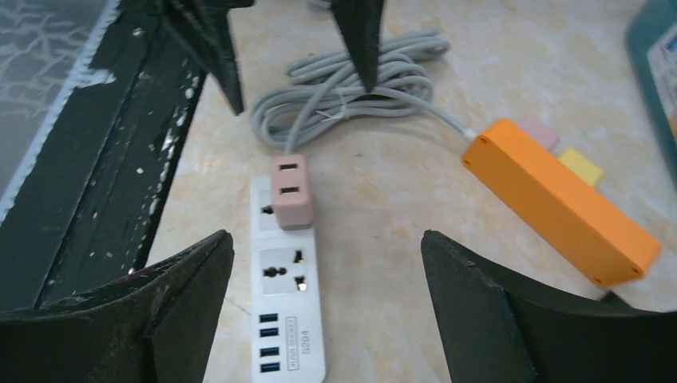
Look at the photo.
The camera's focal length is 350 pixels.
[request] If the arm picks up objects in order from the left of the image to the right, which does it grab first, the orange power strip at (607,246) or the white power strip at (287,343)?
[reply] The white power strip.
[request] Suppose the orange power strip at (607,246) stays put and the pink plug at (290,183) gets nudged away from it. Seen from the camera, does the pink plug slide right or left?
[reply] Left.
